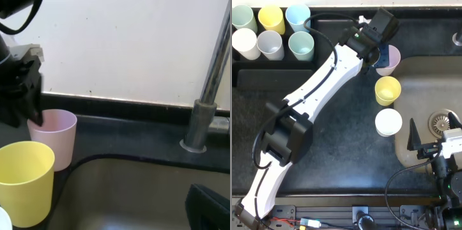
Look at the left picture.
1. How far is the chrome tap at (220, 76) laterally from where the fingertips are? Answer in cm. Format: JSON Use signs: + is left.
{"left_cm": -22.2}
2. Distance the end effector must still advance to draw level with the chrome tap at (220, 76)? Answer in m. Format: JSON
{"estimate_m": 0.273}
